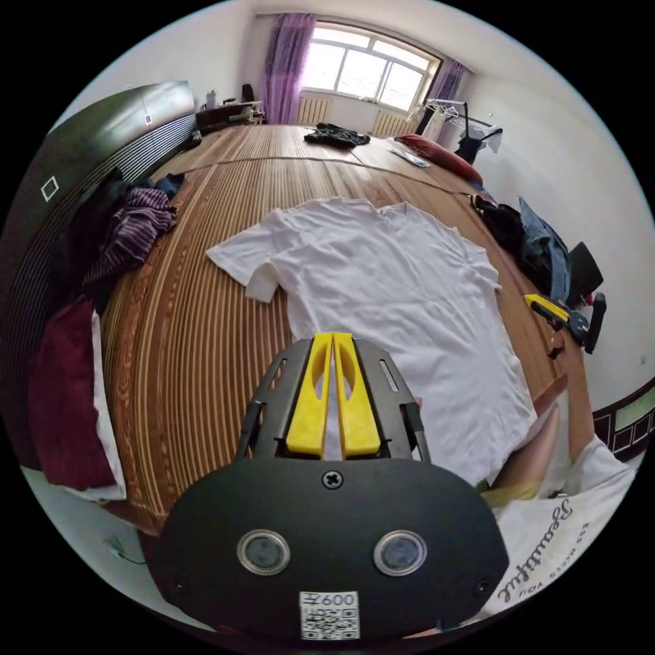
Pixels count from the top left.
Q1. Is pixel (389, 288) nearer the camera than pixel (396, 248), or is it the reverse?
A1. pixel (389, 288)

Q2. Compute the depth difference, pixel (477, 329) minus pixel (203, 447). A rough figure will do. Say it as you would aloud.
A2. two hundred twenty-five millimetres

Q3. how far away is pixel (237, 374) from the camera in this shot
A rough figure will do. Say it as you would aloud.
A3. two hundred ninety-nine millimetres

Q4. Estimate how far from the lens pixel (233, 238) is. A rough figure will do. Say it as you would aloud.
A4. four hundred six millimetres

Q5. i need the depth for pixel (222, 398)
A rough figure will do. Say it as you would aloud.
A5. two hundred seventy-eight millimetres

Q6. how far is it pixel (203, 447) to pixel (396, 248)
A rough figure will do. Say it as you would aloud.
A6. six hundred thirty-seven millimetres

Q7. Report the point-to-point distance between pixel (233, 238) and pixel (477, 329). A rough figure will do. Say it as you would aloud.
A7. seven hundred nine millimetres

